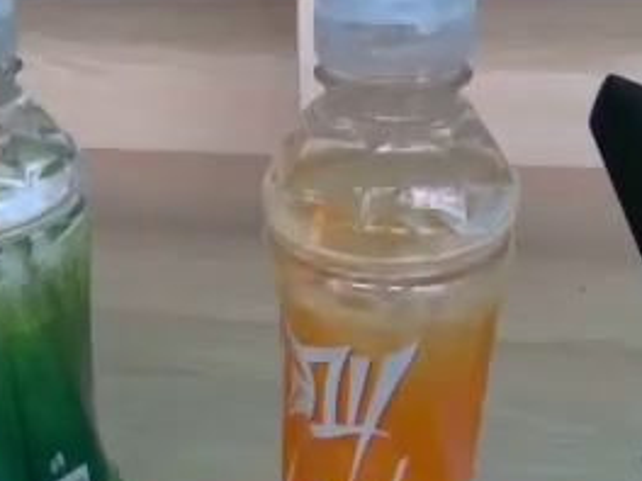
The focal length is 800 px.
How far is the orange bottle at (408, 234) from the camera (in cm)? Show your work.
Actual size ≈ 5.7 cm
Edge pixels: (268, 234), (514, 234)
Apparent size = 514 - 268 = 246 px
Distance = focal length * actual size / apparent size = 800 * 5.7 / 246 = 18.5 cm
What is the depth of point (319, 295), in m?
0.190
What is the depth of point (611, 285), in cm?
45.6
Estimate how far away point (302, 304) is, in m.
0.195
